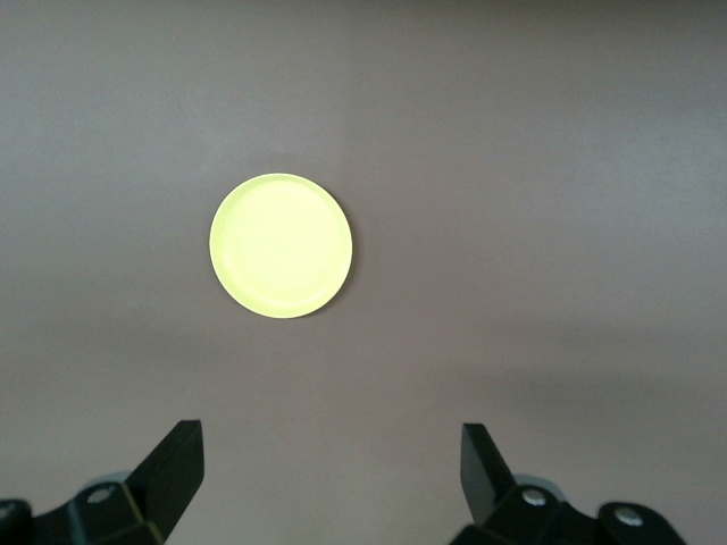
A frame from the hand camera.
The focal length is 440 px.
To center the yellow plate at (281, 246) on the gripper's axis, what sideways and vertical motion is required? left by 3.8 inches, then up by 1.9 inches
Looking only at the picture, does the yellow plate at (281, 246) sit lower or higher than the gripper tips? higher
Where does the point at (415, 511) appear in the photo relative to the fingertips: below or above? below
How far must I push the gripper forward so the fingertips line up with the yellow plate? about 16.5 inches
